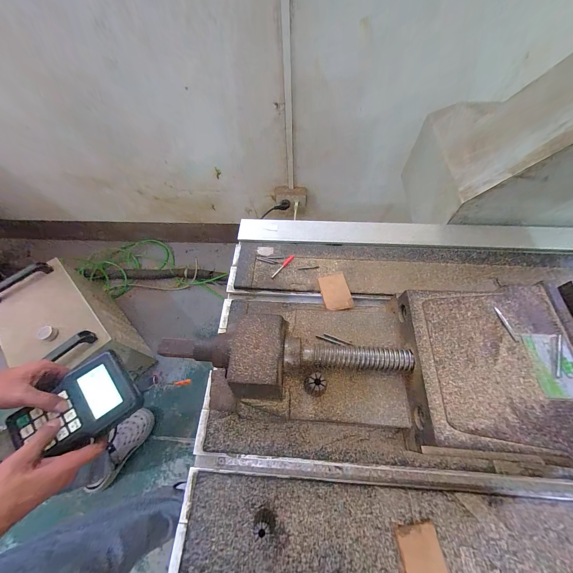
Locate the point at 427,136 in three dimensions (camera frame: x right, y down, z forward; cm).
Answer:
(28.8, -30.7, 50.2)

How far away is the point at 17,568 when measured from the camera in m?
0.408

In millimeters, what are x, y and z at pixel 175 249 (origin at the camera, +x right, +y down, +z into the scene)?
(-621, -209, 1377)

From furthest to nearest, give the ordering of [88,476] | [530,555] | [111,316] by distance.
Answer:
[111,316], [88,476], [530,555]

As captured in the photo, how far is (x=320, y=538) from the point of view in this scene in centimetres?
22.8

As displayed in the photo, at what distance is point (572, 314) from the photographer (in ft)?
0.707

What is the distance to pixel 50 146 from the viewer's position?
0.959 m

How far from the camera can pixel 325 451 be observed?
10.28 inches

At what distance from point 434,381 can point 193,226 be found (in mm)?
1301

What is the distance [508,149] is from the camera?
1.165 feet

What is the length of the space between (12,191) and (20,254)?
42.8 cm

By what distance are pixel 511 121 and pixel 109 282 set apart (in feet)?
5.032

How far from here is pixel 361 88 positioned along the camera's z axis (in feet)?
2.729

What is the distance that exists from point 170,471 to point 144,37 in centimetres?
136.2

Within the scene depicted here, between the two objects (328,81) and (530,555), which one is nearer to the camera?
(530,555)

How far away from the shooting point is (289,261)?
375mm

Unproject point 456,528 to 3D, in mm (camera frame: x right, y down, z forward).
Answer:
(159, 226, 229)

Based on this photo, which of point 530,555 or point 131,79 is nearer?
point 530,555

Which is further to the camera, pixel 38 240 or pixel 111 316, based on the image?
pixel 38 240

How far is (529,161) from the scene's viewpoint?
32.8 centimetres

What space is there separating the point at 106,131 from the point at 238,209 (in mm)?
550

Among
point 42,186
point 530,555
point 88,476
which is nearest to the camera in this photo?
point 530,555

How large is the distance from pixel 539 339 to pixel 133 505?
0.941 metres
